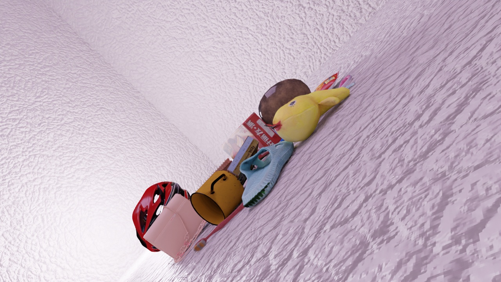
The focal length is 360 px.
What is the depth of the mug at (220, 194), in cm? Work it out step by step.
Opposite edges: (198, 214), (237, 177)
Actual size across the line of sight ≈ 12.8 cm
Size in the image = √((237 - 198)² + (214 - 177)²) = 54 px
Depth = focal length · actual size / size in the image = 360 · 12.8 / 54 = 85.3 cm
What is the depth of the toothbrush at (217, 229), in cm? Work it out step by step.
Opposite edges: (194, 250), (242, 204)
Actual size across the line of sight ≈ 14.9 cm
Size in the image = √((242 - 194)² + (250 - 204)²) = 66 px
Depth = focal length · actual size / size in the image = 360 · 14.9 / 66 = 81.3 cm
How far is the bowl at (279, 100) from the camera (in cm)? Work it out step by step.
Opposite edges: (260, 117), (303, 81)
Actual size across the line of sight ≈ 15.8 cm
Size in the image = √((303 - 260)² + (117 - 81)²) = 56 px
Depth = focal length · actual size / size in the image = 360 · 15.8 / 56 = 101.6 cm
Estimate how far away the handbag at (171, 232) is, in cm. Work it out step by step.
Opposite edges: (189, 200), (156, 247)
Actual size across the line of sight ≈ 15.6 cm
Size in the image = √((189 - 156)² + (247 - 200)²) = 57 px
Depth = focal length · actual size / size in the image = 360 · 15.6 / 57 = 98.5 cm
